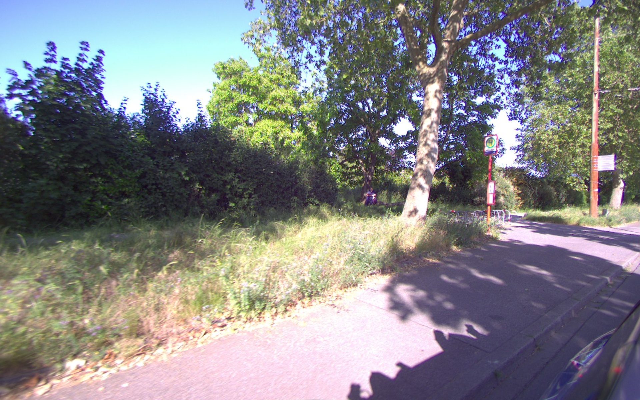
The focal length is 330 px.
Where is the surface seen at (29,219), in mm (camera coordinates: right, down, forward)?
(-6452, 497, 7471)

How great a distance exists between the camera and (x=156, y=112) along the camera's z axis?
31.3 feet

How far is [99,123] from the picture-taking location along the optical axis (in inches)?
348

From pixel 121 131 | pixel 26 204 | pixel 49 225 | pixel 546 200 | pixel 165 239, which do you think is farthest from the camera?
pixel 546 200

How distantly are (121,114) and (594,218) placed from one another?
70.0 feet

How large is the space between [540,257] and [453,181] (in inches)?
841

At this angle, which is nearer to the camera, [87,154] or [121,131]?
[87,154]

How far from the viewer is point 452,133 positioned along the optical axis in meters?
22.9

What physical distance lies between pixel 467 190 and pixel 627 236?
37.6 ft

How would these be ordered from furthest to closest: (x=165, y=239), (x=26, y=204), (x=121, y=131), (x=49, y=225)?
(x=121, y=131) → (x=49, y=225) → (x=26, y=204) → (x=165, y=239)

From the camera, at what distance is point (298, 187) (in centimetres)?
1248

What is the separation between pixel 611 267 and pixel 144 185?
1148cm

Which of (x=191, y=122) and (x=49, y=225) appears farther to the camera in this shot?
(x=191, y=122)

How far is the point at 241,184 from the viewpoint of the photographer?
34.8 feet

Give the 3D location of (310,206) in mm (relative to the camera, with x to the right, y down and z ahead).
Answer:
(-205, 396, 12919)

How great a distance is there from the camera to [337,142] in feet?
68.6

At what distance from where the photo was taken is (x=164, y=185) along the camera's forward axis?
9179 mm

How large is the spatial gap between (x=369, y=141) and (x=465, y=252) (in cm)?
1574

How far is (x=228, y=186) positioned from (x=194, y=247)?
18.2ft

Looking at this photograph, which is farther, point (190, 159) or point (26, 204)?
point (190, 159)

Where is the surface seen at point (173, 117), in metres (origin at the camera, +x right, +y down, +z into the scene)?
(-4.34, -2.30, 10.11)

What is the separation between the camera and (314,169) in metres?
14.0

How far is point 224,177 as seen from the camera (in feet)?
33.9
